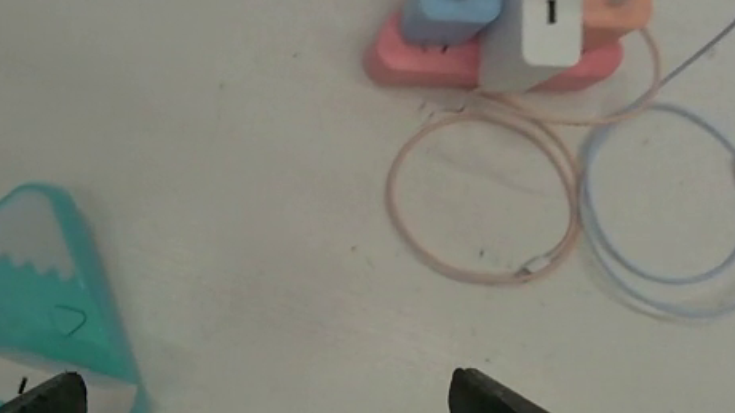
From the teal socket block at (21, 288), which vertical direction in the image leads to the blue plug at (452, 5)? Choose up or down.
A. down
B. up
B
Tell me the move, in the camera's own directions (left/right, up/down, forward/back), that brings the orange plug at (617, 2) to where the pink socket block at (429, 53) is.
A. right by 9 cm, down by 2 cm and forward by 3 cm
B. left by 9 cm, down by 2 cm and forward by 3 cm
B
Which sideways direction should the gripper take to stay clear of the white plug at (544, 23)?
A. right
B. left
B
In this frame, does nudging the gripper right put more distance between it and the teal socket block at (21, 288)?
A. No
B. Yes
B
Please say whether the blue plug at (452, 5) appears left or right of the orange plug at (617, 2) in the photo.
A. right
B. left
B
